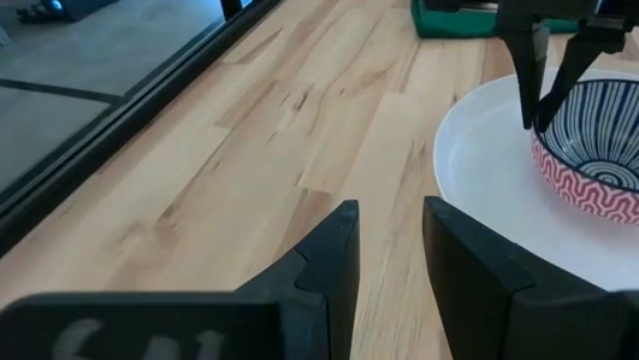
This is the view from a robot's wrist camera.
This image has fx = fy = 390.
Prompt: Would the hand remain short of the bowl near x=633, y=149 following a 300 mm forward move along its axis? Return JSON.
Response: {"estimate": false}

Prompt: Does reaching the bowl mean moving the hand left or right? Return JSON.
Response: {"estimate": "right"}

